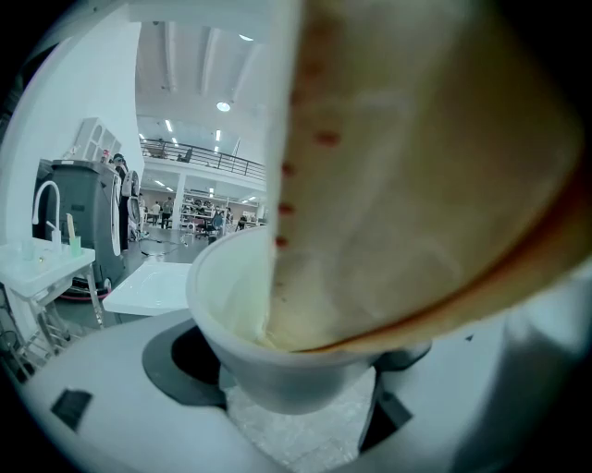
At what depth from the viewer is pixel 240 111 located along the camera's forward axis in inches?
164.48

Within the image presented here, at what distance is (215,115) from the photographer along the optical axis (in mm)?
3915

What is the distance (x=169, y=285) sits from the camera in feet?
1.285

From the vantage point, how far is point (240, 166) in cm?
535.4

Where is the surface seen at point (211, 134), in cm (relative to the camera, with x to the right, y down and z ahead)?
(-342.0, -415.7, 438.0)

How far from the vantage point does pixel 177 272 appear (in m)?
0.522

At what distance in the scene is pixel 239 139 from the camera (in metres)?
5.038

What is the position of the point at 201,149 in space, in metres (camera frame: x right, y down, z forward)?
(-3.768, -3.498, 4.382)

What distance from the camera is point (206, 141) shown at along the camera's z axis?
14.745 ft

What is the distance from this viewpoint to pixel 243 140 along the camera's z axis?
512.1cm

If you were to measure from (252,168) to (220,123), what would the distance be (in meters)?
2.343

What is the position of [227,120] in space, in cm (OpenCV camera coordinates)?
(-272.6, -462.2, 424.1)

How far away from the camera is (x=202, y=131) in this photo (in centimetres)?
411.5
